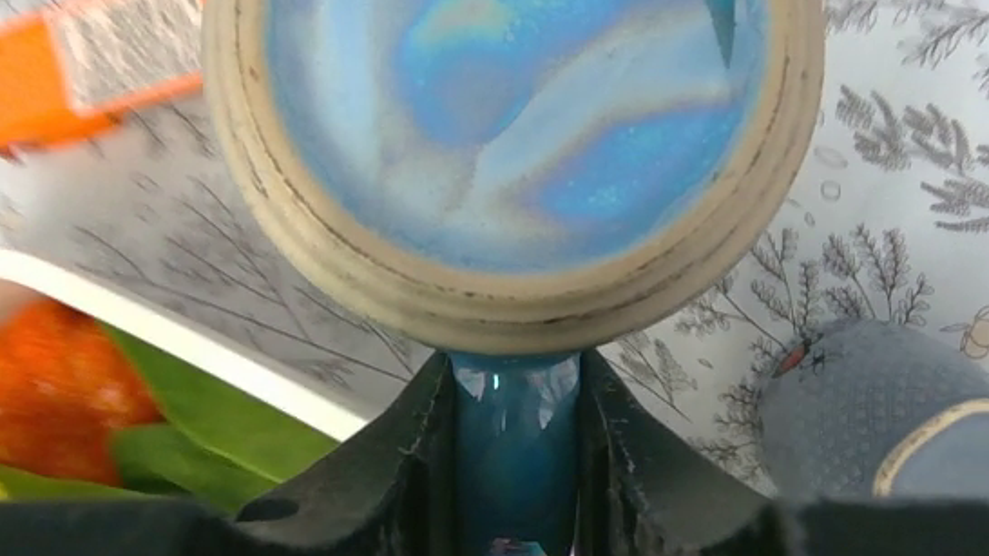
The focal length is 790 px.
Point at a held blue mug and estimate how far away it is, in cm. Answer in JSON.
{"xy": [509, 58], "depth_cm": 10.1}
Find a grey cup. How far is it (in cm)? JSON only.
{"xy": [852, 402], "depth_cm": 20.1}
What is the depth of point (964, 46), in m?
0.259
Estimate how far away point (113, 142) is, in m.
0.291
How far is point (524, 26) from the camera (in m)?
0.101
